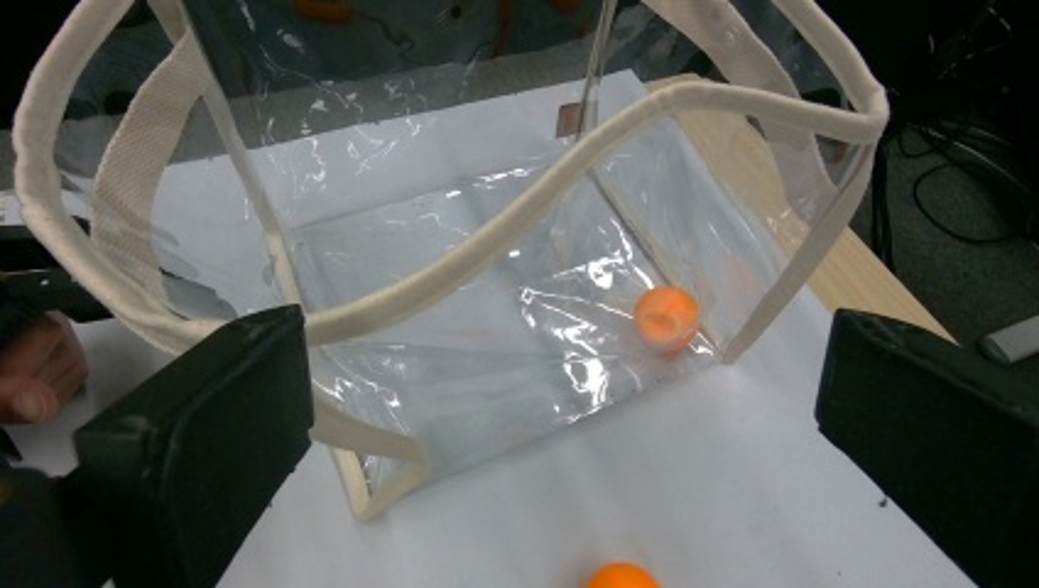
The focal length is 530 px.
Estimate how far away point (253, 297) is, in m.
0.338
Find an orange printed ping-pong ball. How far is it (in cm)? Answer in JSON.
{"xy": [665, 307], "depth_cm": 31.9}
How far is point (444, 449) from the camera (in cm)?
30.0
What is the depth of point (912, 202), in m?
1.327
